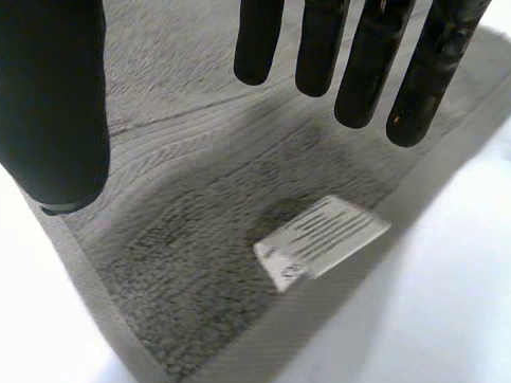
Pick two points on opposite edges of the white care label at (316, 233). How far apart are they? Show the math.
Actual size ~ 2.7 cm
Endpoints: (302, 212), (338, 263)
Size in pixels = sqrt((338 - 302)**2 + (263 - 212)**2) = 62 px
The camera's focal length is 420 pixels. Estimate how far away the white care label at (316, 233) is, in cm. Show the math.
Depth = focal length * actual size / size in pixels = 420 * 2.7 / 62 = 18.3 cm
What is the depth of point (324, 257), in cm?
17.2
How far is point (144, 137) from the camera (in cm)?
19.4
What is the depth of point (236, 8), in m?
0.300
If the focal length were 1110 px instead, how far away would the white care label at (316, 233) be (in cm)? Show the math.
Depth = focal length * actual size / size in pixels = 1110 * 2.7 / 62 = 48.3 cm
